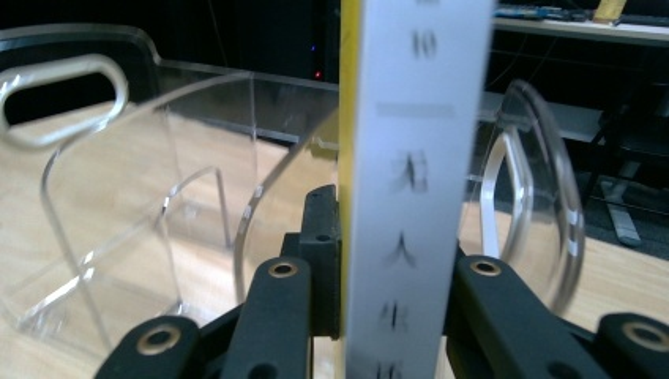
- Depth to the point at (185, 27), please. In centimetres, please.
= 124.9
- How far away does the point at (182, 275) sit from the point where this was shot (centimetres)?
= 23.8
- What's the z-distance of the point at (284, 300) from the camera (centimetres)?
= 6.2
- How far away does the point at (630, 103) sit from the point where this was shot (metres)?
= 1.122
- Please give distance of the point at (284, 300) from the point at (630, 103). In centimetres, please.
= 147.9
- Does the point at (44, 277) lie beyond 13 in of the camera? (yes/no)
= No
